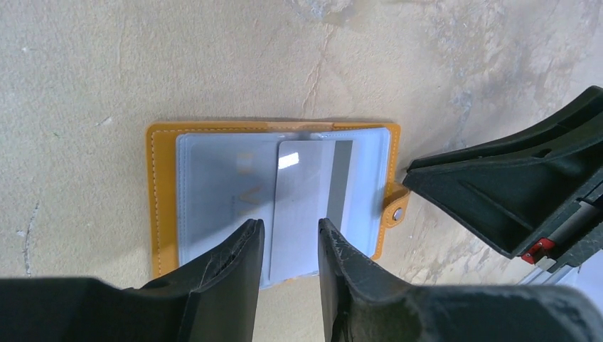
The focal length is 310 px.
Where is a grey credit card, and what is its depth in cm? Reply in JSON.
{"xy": [301, 200], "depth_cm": 18.3}
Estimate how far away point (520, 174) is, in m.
0.18
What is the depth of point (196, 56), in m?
0.14
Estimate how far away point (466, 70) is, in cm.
24.0
